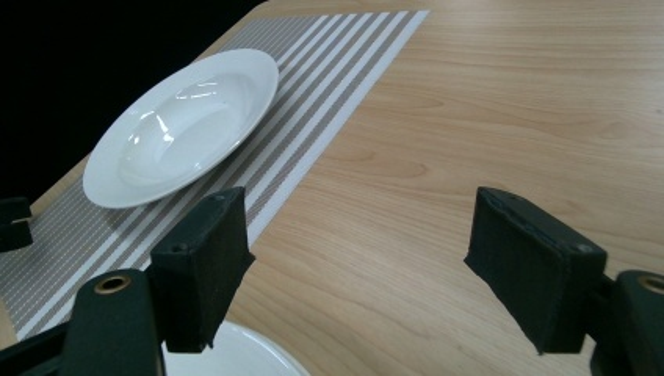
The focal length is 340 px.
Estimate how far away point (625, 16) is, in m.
0.244
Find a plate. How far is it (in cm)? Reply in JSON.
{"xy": [190, 121], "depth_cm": 37.0}
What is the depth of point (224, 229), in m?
0.083
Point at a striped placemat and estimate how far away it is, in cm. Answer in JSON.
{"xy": [332, 50], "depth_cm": 36.6}
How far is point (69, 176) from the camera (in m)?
0.414
